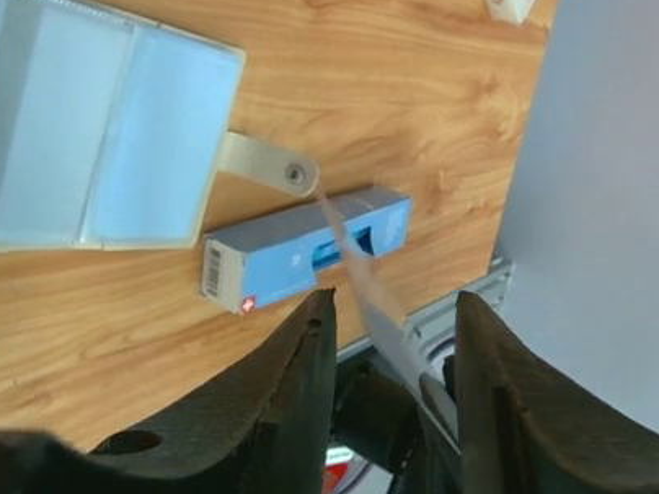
**Question:** Looking at this photo, what's the depth of the narrow blue box at <307, 248>? Report lengths in centimeters.
**Answer:** That's 40.7cm.

**Question:** Looking at this photo, what's the depth of the card holder at <22, 106>? Report lengths in centimeters.
**Answer:** That's 27.2cm.

**Question:** Looking at this photo, what's the depth of the point at <509, 165>? Report lengths in centimeters.
**Answer:** That's 69.0cm.

**Question:** Looking at this photo, what's the depth of the point at <553, 92>? Report lengths in centimeters.
**Answer:** That's 69.8cm.

**Question:** Looking at this photo, what's the depth of the point at <194, 225>? Report lengths in centimeters.
**Answer:** That's 36.8cm.

**Question:** Looking at this photo, what's the depth of the point at <464, 66>? Report lengths in centimeters.
**Answer:** That's 54.3cm.

**Question:** If I'm looking through this camera, how far away is the point at <181, 214>? Report lengths in centimeters.
**Answer:** About 35.7cm from the camera.

